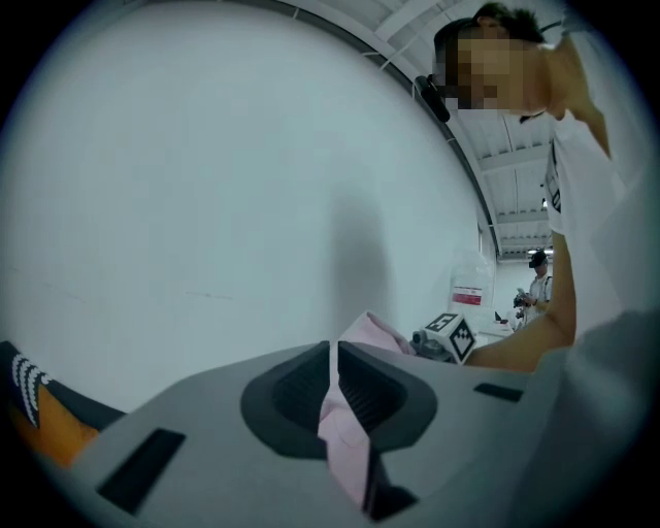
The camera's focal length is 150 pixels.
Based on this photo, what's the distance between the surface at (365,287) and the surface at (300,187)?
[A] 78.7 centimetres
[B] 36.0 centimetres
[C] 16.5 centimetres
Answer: [B] 36.0 centimetres
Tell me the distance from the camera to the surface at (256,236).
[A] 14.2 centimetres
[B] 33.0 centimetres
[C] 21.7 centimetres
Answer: [B] 33.0 centimetres
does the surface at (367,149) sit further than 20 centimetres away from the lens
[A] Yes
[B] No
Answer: [A] Yes
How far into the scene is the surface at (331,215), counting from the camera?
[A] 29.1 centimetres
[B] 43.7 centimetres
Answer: [B] 43.7 centimetres
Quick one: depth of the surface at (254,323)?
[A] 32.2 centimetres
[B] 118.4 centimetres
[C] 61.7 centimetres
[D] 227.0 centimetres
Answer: [A] 32.2 centimetres
